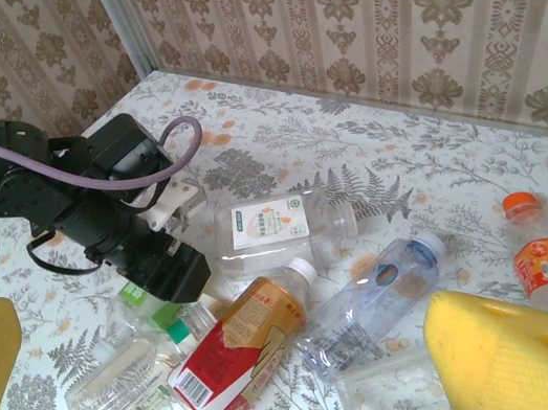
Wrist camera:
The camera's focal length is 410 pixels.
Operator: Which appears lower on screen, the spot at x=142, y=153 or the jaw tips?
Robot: the jaw tips
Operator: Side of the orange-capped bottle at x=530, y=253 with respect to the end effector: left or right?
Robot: right
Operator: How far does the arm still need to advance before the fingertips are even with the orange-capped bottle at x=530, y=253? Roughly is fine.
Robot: 9 inches
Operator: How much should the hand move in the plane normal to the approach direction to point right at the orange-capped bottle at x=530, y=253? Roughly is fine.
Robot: 11 inches to the right, 6 inches down
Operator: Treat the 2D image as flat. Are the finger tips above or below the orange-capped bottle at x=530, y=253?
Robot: below
